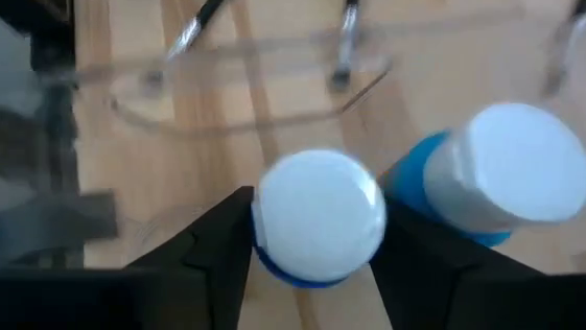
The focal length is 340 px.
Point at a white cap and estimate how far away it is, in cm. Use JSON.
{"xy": [319, 206], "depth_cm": 7.4}
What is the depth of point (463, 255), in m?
0.063
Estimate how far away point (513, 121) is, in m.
0.073
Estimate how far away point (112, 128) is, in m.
0.186
